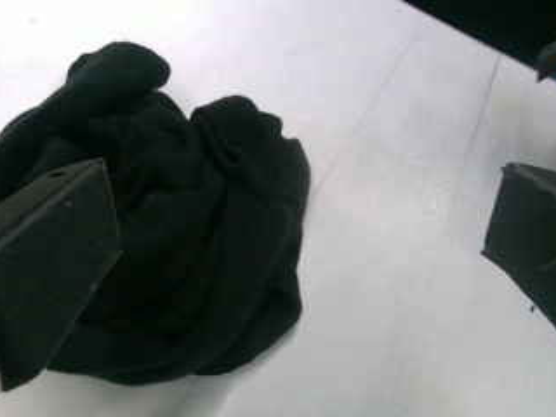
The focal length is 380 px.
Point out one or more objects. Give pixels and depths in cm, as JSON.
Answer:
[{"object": "cloth", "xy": [169, 216], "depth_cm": 13.4}]

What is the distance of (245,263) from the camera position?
0.155 m

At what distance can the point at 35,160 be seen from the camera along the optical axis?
15.7 centimetres

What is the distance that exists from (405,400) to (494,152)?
0.777ft

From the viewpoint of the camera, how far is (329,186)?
0.848ft

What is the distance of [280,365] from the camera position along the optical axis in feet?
0.614

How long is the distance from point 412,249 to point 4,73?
0.292 meters

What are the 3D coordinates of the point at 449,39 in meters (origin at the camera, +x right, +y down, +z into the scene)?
(0.190, -0.188, 0.417)

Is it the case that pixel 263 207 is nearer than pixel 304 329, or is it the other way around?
pixel 263 207

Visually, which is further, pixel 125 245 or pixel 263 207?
pixel 263 207

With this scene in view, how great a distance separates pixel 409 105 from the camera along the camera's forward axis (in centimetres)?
33.4

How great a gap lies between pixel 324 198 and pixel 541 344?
164 millimetres

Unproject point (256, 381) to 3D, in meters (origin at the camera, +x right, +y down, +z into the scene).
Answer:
(-0.010, 0.083, 0.180)

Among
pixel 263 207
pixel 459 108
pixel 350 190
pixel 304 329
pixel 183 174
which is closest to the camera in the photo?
pixel 183 174

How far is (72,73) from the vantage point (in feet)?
0.784

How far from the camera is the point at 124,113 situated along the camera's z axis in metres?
0.199

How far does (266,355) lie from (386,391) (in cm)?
6.6

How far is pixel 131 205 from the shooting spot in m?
0.162
